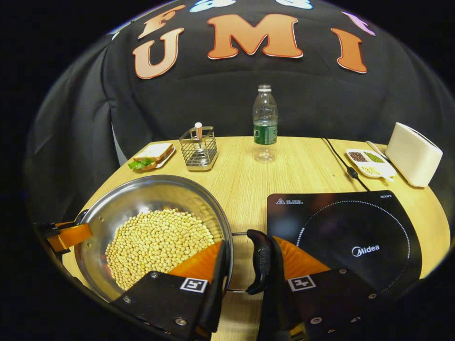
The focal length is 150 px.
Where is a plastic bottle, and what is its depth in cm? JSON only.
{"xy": [264, 123], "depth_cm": 37.6}
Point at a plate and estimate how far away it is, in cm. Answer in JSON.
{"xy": [168, 157], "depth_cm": 48.8}
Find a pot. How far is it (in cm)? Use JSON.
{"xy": [152, 206], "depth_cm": 24.2}
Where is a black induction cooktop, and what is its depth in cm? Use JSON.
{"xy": [348, 237], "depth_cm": 16.9}
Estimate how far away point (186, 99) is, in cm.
56.8
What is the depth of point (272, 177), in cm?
39.6
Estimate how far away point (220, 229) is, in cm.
15.7
